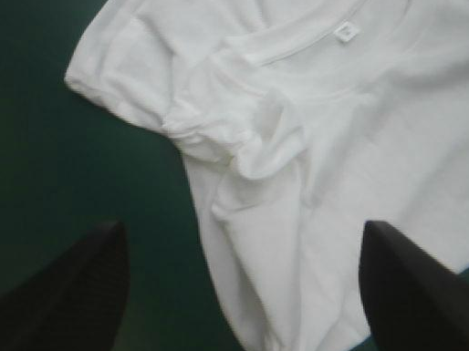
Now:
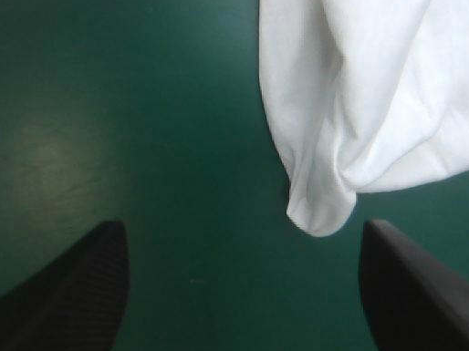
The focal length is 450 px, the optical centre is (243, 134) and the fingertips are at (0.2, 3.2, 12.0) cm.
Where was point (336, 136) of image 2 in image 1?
[273, 346]
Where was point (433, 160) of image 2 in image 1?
[351, 329]
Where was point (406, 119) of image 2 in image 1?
[319, 313]
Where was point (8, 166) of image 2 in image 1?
out of view
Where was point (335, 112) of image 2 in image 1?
[267, 331]
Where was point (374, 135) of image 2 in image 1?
[297, 337]
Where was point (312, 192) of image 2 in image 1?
out of view
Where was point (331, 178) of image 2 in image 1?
out of view
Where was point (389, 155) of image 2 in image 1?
[312, 345]
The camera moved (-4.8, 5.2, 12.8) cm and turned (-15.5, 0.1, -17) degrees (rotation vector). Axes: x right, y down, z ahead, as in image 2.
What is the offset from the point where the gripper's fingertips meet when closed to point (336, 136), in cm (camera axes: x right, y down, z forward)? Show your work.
Match in image 1: (273, 346)
Lens distortion: small
Corrected for the turn = (273, 346) rotated by (15.5, -0.1, 17) degrees = (229, 212)
Parallax in x = 229 − 336 = -107 px
Pixels from centre = 229 − 243 = -14 px
Depth = (focal length × move right − pixels from centre × move ahead) ÷ parallax = (450 × (-4.8) − (-14) × 12.8) ÷ (-107) = (-2160 − (-179.2)) ÷ (-107) = -1980.8 ÷ (-107) = 18.5 cm
Right of the camera = (x − centre x) × depth ÷ focal length = (336 − 243) × 18.5 ÷ 450 = 3.8 cm
Down from the camera = (y − centre y) × depth ÷ focal length = (136 − 134) × 18.5 ÷ 450 = 0.1 cm
Offset = (right, down, depth) − fingertips = (3.8, 0.1, 18.5) − (0.2, 3.2, 12.0) = (3.6, -3.1, 6.5) cm
Would closing now pinch that exact spot? no
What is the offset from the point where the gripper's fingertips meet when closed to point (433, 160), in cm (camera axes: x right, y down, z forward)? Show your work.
Match in image 1: (351, 329)
Lens distortion: small
Corrected for the turn = (351, 329) rotated by (15.5, -0.1, 17) degrees = (302, 219)
Parallax in x = 302 − 433 = -131 px
Pixels from centre = 302 − 243 = 59 px
Depth = (focal length × move right − pixels from centre × move ahead) ÷ parallax = (450 × (-4.8) − 59 × 12.8) ÷ (-131) = (-2160 − 755.2) ÷ (-131) = -2915.2 ÷ (-131) = 22.3 cm
Right of the camera = (x − centre x) × depth ÷ focal length = (433 − 243) × 22.3 ÷ 450 = 9.4 cm
Down from the camera = (y − centre y) × depth ÷ focal length = (160 − 134) × 22.3 ÷ 450 = 1.3 cm
Offset = (right, down, depth) − fingertips = (9.4, 1.3, 22.3) − (0.2, 3.2, 12.0) = (9.2, -1.9, 10.3) cm
Would closing now pinch that exact spot? no
